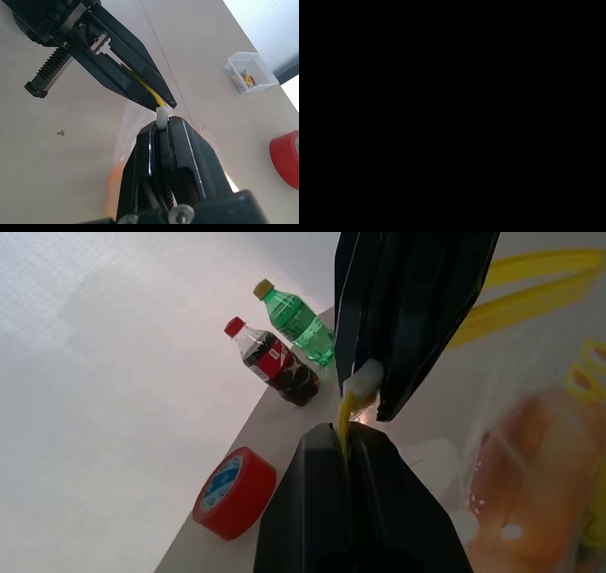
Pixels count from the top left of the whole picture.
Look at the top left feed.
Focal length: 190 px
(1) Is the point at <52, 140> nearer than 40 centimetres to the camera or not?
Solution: Yep.
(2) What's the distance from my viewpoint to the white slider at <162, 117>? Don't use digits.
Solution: Eight centimetres.
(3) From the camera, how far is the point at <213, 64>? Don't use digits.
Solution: Forty-eight centimetres.
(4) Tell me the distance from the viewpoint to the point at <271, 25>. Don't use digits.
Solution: Eighty-seven centimetres.
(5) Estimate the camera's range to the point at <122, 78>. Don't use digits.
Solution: Eleven centimetres.
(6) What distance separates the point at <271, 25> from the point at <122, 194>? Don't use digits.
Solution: One hundred ten centimetres.
